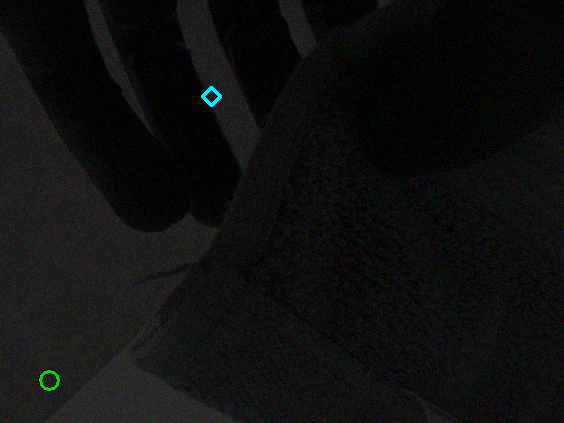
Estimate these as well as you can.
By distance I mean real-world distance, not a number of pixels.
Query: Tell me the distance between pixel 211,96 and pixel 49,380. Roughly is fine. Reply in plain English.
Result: Best guess: 40 cm.
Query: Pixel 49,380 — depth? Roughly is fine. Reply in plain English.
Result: Depth: 66 cm.
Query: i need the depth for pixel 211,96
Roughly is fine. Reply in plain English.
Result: About 68 cm from the camera.
